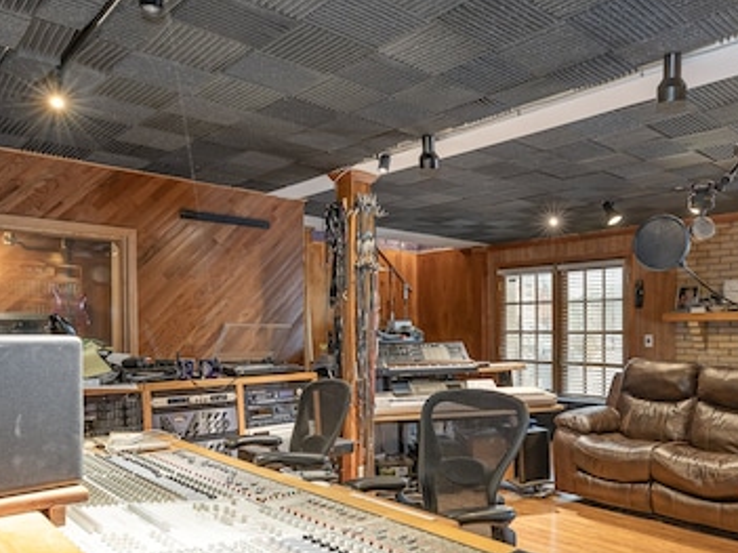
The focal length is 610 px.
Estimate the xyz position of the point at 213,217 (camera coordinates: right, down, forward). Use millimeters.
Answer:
(-1293, -477, 5647)

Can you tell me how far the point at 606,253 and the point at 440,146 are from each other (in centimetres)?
359

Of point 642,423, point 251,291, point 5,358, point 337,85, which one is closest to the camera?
point 5,358

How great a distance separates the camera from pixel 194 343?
5.50 m

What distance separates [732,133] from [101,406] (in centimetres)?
455

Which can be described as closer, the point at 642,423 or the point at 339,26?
the point at 339,26

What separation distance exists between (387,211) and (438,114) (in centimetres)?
286

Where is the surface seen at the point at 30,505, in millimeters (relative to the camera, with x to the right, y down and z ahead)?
(-612, 428, 1198)

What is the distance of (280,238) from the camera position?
6.03m

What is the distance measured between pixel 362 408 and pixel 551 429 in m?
1.75

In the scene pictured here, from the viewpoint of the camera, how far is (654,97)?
3.41 m

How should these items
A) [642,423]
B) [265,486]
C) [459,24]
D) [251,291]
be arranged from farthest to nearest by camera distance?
[251,291] → [642,423] → [459,24] → [265,486]

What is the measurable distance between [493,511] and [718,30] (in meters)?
2.38

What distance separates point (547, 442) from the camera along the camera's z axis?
5.04 m

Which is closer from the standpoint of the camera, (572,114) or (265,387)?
(572,114)

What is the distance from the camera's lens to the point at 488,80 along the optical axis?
3468 mm

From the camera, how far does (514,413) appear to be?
2.35 m

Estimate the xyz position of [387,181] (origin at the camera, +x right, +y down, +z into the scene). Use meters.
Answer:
(0.21, -0.83, 5.68)

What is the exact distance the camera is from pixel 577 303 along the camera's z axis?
7714mm

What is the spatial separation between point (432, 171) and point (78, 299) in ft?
9.66

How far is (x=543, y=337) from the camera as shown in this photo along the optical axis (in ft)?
26.5

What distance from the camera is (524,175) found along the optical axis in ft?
17.1

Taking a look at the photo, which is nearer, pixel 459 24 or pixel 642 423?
pixel 459 24
